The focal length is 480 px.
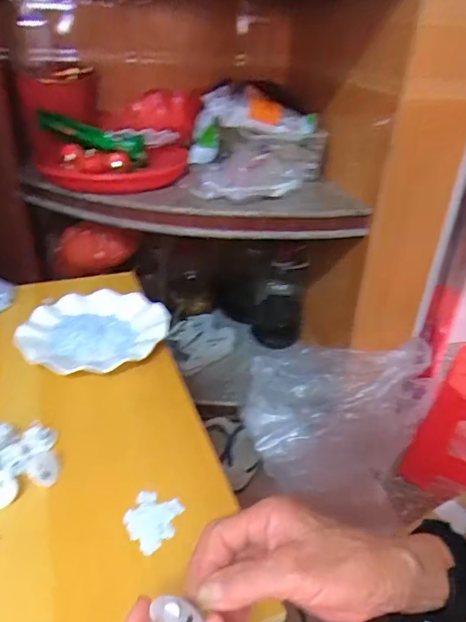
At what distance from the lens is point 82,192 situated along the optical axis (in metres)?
1.08

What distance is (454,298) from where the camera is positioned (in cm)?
118.0

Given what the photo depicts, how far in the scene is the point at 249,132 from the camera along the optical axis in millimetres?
1169

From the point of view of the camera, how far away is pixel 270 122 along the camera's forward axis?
1.14 m

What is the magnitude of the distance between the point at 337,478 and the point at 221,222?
0.62 metres

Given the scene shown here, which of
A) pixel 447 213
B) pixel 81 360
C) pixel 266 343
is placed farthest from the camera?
pixel 266 343

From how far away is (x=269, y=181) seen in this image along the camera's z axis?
1.03 metres

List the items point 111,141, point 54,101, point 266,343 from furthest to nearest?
point 266,343 → point 54,101 → point 111,141

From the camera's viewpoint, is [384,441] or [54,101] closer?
[384,441]

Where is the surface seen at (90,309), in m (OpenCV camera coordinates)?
(-0.212, -0.002, 0.709)

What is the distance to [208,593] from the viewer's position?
29.0 centimetres

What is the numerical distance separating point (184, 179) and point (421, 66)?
0.52 metres

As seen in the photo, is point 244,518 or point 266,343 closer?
point 244,518

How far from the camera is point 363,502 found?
107.8 cm

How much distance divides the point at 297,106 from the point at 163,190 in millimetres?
441

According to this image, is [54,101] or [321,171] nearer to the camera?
[321,171]

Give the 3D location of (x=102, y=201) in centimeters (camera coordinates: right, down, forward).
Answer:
(-29.3, -24.6, 107.1)

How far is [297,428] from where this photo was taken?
3.665ft

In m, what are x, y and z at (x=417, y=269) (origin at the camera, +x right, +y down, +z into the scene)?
(0.436, -0.098, 1.124)

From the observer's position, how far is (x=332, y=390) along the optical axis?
1.20m

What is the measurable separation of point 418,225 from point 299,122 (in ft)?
1.18

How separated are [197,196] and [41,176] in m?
0.37

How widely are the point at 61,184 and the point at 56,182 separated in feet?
0.05
